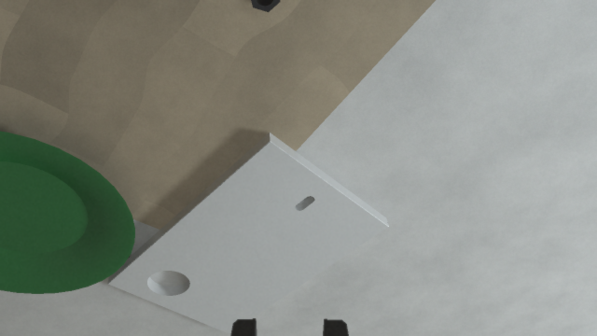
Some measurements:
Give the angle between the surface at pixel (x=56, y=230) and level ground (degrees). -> 0°
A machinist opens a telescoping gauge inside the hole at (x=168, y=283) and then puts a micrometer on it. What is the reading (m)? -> 0.04 metres
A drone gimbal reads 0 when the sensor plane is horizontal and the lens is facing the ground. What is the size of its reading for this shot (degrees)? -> 41°
